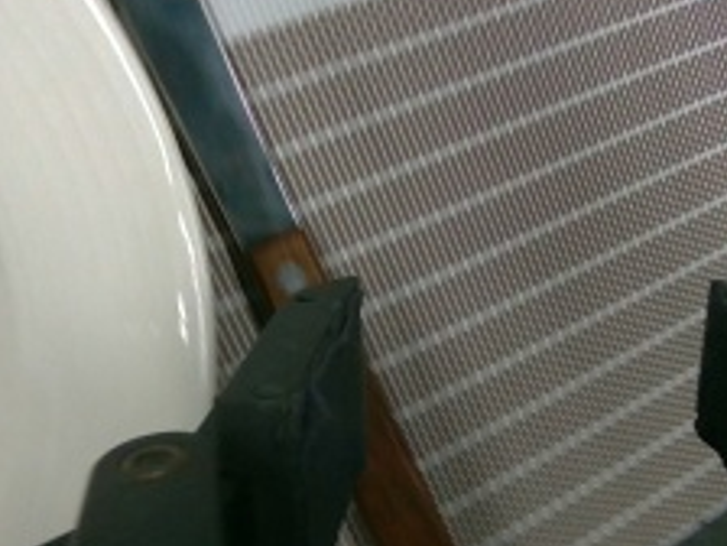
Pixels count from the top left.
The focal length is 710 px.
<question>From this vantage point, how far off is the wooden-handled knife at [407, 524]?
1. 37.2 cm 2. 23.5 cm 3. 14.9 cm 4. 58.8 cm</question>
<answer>3. 14.9 cm</answer>
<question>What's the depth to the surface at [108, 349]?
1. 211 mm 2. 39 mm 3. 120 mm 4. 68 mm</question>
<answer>3. 120 mm</answer>
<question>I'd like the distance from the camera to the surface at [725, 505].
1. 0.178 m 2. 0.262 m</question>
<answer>1. 0.178 m</answer>
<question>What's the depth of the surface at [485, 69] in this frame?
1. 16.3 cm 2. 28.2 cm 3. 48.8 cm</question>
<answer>1. 16.3 cm</answer>
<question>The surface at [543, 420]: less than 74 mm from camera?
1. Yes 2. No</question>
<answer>2. No</answer>
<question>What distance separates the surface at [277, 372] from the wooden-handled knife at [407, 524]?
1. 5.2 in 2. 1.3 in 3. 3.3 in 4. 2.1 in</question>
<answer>3. 3.3 in</answer>
